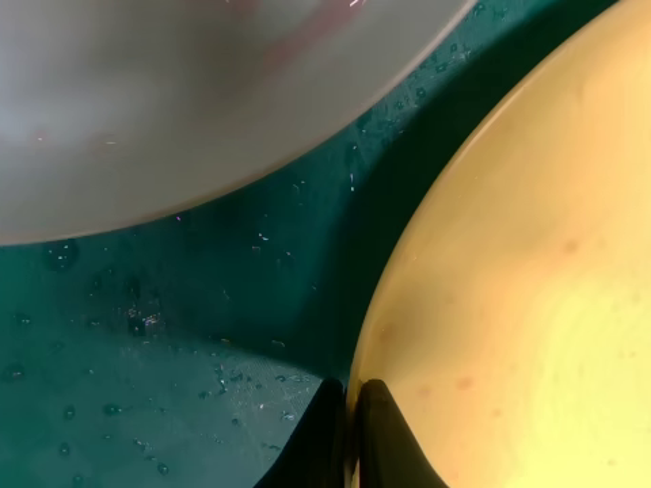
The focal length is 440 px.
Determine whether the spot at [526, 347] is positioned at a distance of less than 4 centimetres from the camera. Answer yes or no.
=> No
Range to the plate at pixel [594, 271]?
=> The distance between the camera and the plate at pixel [594, 271] comes out to 9.4 centimetres.
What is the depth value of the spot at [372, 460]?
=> The estimated depth of the spot at [372, 460] from the camera is 6.2 centimetres.
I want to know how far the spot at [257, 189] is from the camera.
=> The distance from the camera to the spot at [257, 189] is 8.8 centimetres.
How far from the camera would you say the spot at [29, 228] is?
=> The spot at [29, 228] appears at a camera distance of 7.3 centimetres.
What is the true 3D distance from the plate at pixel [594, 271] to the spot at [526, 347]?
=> The Euclidean distance from the plate at pixel [594, 271] to the spot at [526, 347] measures 2.3 centimetres.
